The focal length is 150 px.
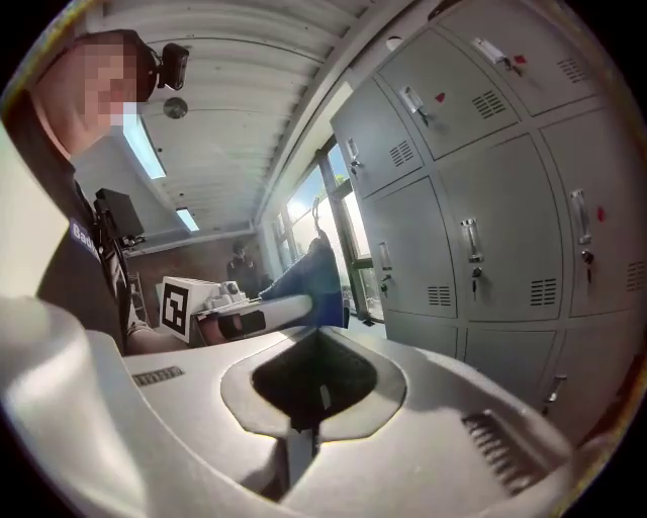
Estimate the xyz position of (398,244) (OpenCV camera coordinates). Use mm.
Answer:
(254, -37, 478)

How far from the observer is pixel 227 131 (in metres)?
1.28

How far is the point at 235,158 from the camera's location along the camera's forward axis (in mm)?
1758

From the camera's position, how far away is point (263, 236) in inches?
147.20

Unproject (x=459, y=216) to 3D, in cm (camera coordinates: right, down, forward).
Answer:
(34.9, -10.1, 30.6)

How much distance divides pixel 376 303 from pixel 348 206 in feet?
3.79

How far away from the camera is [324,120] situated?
129.1cm

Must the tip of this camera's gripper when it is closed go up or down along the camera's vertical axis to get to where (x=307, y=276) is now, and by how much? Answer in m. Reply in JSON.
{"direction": "up", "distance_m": 0.031}

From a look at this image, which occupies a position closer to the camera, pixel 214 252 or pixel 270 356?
pixel 270 356

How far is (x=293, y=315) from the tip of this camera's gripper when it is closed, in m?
0.04

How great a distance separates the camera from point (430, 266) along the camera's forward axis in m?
0.40

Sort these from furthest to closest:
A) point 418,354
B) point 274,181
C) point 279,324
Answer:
point 274,181
point 279,324
point 418,354

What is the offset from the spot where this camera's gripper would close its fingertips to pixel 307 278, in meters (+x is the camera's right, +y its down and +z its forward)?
(-0.008, -0.029, 0.048)

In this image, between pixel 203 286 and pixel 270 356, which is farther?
pixel 203 286

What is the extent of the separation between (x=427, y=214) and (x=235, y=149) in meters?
2.27

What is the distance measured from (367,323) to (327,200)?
1587 millimetres

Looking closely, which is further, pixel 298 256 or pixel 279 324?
pixel 298 256

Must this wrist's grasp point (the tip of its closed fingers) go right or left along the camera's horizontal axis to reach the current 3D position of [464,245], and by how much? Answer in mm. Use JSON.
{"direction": "right", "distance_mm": 372}

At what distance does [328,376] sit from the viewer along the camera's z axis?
0.295ft

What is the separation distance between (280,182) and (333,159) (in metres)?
1.05

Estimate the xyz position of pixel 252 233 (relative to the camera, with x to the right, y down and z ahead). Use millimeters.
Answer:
(-1943, -615, 3983)

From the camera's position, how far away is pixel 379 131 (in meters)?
0.42

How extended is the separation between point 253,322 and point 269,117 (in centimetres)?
206.3

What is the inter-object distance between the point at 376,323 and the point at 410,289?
1297 millimetres

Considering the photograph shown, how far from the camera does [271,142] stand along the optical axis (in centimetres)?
171.2

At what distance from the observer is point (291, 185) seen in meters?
2.52

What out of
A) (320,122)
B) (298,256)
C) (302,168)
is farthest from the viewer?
(298,256)
